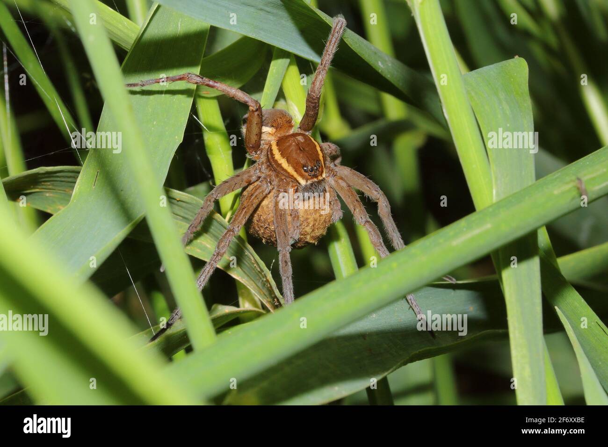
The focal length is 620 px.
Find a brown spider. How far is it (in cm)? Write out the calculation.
Location: (290, 181)
Edges: (246, 93), (292, 300)
Apparent size = sqrt((292 - 246)^2 + (300 - 93)^2) = 212 px
True size: about 2.5 cm
Distance = focal length * true size / apparent size = 620 * 2.5 / 212 = 7.3 cm
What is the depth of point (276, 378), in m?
0.05
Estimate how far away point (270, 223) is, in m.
0.07
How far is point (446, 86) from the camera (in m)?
0.05
